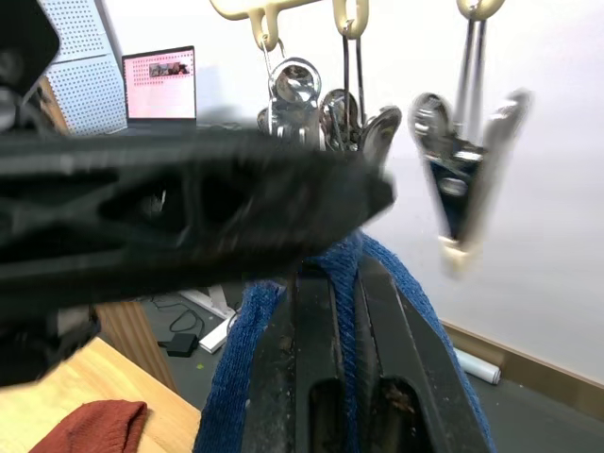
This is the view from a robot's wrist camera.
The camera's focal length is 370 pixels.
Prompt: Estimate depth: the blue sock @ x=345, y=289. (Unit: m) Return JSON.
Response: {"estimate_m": 0.079}

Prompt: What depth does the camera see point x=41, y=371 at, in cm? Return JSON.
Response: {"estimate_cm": 7.6}

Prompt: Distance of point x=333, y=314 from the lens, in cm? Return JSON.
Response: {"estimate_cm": 6.9}

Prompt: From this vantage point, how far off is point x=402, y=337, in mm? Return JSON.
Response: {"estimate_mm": 64}

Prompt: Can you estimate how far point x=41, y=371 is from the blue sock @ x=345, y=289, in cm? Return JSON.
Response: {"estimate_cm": 6.6}

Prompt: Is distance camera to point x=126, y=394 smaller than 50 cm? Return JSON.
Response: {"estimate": true}

